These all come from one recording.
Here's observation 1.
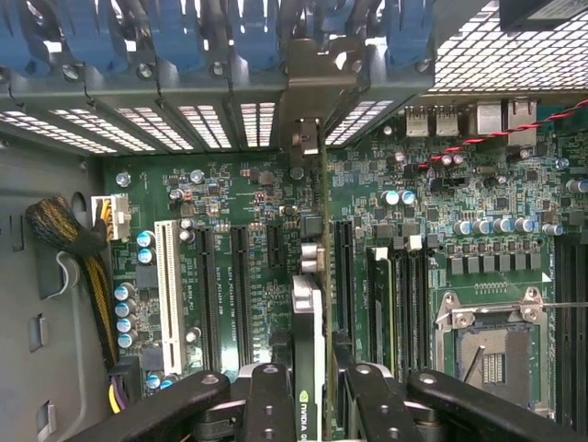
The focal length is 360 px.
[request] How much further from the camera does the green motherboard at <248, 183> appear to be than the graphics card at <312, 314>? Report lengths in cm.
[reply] 8.2 cm
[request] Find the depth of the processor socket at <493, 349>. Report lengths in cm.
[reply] 23.1 cm
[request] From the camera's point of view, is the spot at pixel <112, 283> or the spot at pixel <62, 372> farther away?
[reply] the spot at pixel <112, 283>
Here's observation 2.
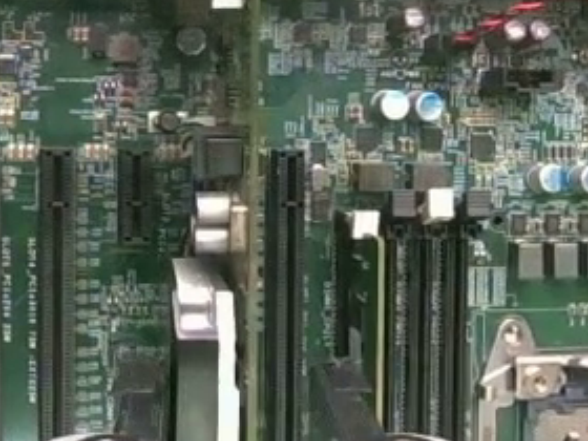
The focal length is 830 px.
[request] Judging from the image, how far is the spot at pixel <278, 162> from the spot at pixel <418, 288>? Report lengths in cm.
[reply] 5.5 cm
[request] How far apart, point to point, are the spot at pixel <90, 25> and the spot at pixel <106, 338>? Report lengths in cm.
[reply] 8.6 cm
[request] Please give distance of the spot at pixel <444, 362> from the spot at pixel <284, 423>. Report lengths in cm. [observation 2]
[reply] 4.8 cm
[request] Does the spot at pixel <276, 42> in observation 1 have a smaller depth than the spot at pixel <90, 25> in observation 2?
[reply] yes
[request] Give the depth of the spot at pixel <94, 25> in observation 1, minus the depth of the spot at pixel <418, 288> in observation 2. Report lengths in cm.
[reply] -15.3 cm
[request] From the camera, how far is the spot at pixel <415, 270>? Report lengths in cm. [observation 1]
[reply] 22.3 cm
